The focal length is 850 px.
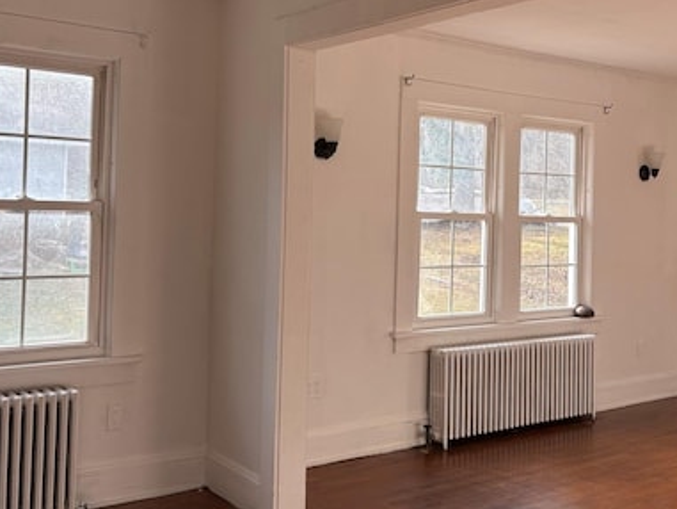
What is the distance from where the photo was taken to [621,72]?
6.15 metres

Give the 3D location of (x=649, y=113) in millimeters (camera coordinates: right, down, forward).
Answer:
(2436, -1104, 6374)

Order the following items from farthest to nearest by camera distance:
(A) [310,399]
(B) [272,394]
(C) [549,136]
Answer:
(C) [549,136]
(A) [310,399]
(B) [272,394]

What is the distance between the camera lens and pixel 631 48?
209 inches

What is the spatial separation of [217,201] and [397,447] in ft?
6.24

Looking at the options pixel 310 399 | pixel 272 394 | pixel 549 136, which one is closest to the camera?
pixel 272 394

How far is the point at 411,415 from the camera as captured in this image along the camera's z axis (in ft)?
17.3

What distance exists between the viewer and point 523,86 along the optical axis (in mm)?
5632

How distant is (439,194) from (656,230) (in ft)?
7.15

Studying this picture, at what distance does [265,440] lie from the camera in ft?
13.3

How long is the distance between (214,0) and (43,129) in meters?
1.07

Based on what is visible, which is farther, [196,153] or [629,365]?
[629,365]

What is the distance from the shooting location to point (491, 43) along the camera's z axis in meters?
5.37

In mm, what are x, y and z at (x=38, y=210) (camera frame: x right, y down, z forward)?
(-1382, -208, 4081)

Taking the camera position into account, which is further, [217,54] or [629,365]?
[629,365]

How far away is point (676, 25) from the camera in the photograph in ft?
15.0

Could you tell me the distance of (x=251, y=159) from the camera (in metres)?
4.15

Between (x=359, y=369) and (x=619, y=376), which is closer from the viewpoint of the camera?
(x=359, y=369)

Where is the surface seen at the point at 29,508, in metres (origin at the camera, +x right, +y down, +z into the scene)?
(-1.34, 1.10, 3.95)

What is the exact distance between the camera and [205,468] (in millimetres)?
4526

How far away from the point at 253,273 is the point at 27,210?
1.06 m

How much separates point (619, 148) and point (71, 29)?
13.2ft

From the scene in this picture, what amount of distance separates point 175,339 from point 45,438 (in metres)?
0.76
